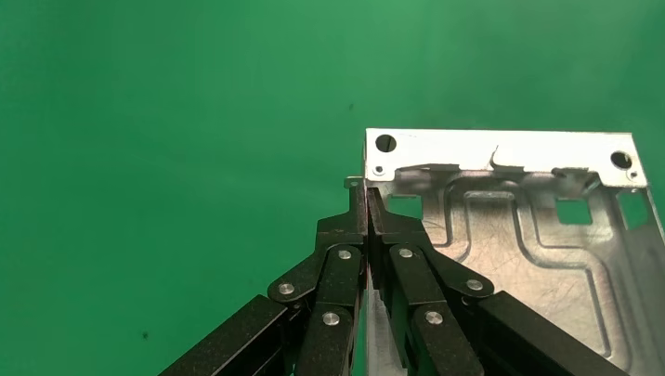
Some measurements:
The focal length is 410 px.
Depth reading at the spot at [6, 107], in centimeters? Approx. 27.4cm.
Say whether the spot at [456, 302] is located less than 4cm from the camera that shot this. Nope.
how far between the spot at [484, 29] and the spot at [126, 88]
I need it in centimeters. Approx. 28.0cm.
